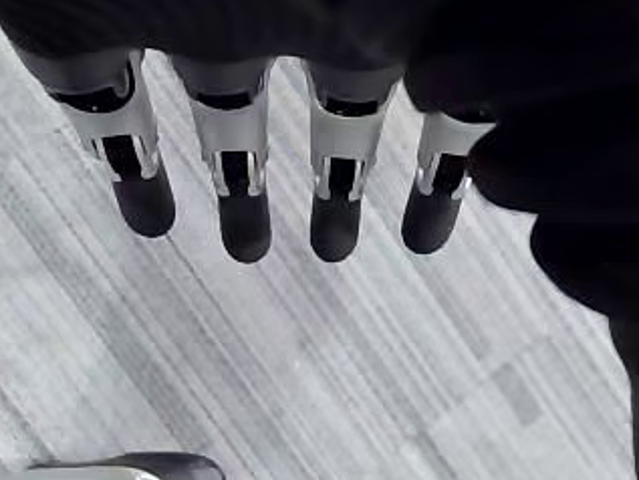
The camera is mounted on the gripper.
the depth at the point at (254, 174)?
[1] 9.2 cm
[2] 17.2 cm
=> 2
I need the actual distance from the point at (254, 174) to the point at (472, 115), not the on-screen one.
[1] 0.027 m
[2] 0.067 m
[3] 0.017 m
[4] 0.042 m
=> 2
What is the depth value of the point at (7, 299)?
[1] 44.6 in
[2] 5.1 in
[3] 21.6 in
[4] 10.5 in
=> 3
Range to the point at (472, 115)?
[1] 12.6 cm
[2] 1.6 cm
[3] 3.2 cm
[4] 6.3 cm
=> 1
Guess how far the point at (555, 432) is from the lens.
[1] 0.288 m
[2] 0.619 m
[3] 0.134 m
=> 2
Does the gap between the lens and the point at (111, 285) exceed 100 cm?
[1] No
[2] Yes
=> 1
